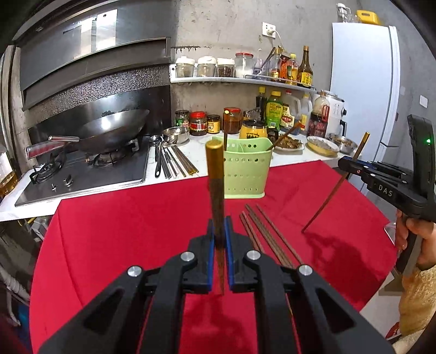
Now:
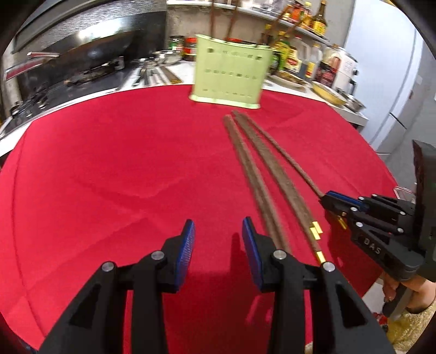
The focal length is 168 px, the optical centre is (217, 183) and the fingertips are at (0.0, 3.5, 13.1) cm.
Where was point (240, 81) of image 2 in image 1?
[249, 179]
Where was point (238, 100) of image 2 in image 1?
[249, 193]
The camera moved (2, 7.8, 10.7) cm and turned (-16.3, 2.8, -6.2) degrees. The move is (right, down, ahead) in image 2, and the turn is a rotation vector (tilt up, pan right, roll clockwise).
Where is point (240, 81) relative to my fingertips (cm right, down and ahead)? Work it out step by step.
In image 1: (249, 179)
Lens distortion: too large to triangulate
Depth by eye ~ 26.8 cm
Right of the camera ~ 4.2 cm
Down from the camera ~ -19.0 cm
From the fingertips = (right, down, depth) - fingertips = (4.2, -19.0, 26.8) - (0.0, 3.5, 13.1) = (4.2, -22.5, 13.7) cm
Between the fingers? no
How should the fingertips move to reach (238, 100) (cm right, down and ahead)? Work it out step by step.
In image 1: (249, 193)
Lens distortion: too large to triangulate
Depth by eye ~ 30.2 cm
Right of the camera ~ 4.2 cm
Down from the camera ~ -16.4 cm
From the fingertips = (right, down, depth) - fingertips = (4.2, -16.4, 30.2) - (0.0, 3.5, 13.1) = (4.2, -19.9, 17.1) cm
Between the fingers? no
